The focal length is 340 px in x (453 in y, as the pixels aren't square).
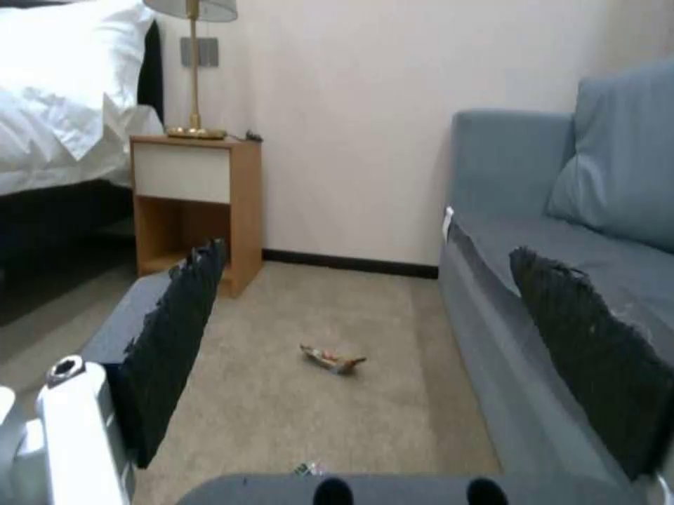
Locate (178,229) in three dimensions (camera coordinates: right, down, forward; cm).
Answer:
(-71.1, -7.8, 152.7)

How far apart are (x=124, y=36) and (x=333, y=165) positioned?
3.103 feet

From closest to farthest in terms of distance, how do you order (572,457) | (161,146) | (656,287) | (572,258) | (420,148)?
1. (572,457)
2. (656,287)
3. (572,258)
4. (161,146)
5. (420,148)

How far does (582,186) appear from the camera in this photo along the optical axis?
1.131 metres

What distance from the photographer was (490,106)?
4.692 ft

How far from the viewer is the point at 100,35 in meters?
1.335

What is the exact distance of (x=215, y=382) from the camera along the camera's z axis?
2.882 ft

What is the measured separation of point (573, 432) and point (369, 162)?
4.014 feet

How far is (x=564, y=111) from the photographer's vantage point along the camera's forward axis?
1.395 meters

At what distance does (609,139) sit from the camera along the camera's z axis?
1.074 meters

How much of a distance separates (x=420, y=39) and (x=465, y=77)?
0.224m

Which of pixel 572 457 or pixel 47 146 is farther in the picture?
pixel 47 146

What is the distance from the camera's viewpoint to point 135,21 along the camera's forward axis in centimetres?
144.1

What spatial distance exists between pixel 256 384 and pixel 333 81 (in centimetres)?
103.8

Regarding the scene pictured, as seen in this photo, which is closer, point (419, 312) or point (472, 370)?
point (472, 370)

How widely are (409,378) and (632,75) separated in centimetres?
98.6

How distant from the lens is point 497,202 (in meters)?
1.330

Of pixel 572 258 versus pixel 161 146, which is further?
pixel 161 146

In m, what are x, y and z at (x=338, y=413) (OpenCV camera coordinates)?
(0.003, 0.290, 0.817)

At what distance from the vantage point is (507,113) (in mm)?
1314

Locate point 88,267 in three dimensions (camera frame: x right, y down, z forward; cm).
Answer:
(-105.4, 4.9, 143.6)

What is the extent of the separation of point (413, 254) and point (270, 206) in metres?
0.686

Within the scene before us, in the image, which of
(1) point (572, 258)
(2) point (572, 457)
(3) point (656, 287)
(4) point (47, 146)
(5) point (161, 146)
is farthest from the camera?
(5) point (161, 146)
